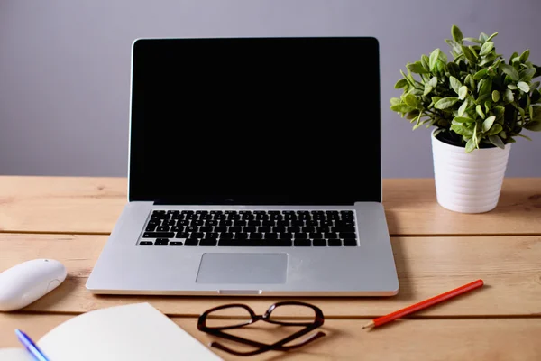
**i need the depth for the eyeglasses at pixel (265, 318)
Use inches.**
40.9in.

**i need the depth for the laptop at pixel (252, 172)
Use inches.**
50.1in.

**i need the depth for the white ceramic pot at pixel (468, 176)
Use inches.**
48.4in.

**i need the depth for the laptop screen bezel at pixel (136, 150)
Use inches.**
50.1in.

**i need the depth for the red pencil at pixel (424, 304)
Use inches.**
41.7in.

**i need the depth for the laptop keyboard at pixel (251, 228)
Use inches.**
47.2in.

